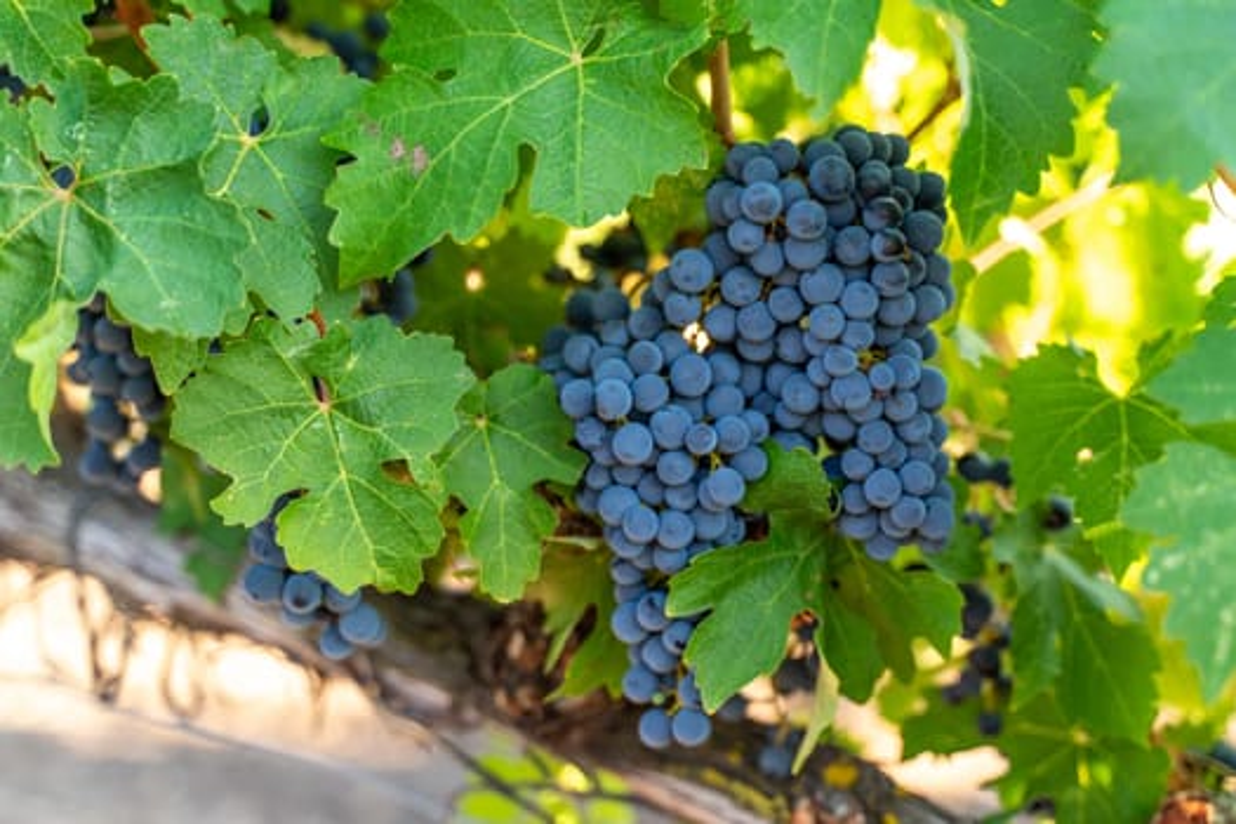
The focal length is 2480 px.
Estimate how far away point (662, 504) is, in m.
0.776
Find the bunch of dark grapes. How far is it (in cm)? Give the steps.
Position in the image: (759, 377)
Edges: (627, 693), (895, 137)
Span in the image = √((895 - 627)² + (693 - 137)²) = 617 px
Real span ≈ 19.3 cm
Distance from the camera = focal length · real span / span in the image = 2480 · 19.3 / 617 = 77.6 cm
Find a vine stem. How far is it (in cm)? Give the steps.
Position in the image: (721, 92)
Edges: (719, 43), (726, 147)
Span in the image = √((726 - 719)² + (147 - 43)²) = 104 px
Real span ≈ 3.4 cm
Distance from the camera = focal length · real span / span in the image = 2480 · 3.4 / 104 = 81.1 cm
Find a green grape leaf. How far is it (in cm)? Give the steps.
Position in the image: (333, 443)
Edges: (213, 356), (441, 526)
Span in the image = √((441 - 213)² + (526 - 356)²) = 284 px
Real span ≈ 8.6 cm
Distance from the camera = focal length · real span / span in the image = 2480 · 8.6 / 284 = 75.1 cm
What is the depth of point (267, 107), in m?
0.754
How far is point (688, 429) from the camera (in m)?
0.767
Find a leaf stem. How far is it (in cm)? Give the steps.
Position in the image: (1041, 222)
Edges: (973, 264), (1110, 177)
Span in the image = √((1110 - 973)² + (264 - 177)²) = 162 px
Real span ≈ 6.0 cm
Distance from the camera = focal length · real span / span in the image = 2480 · 6.0 / 162 = 91.9 cm
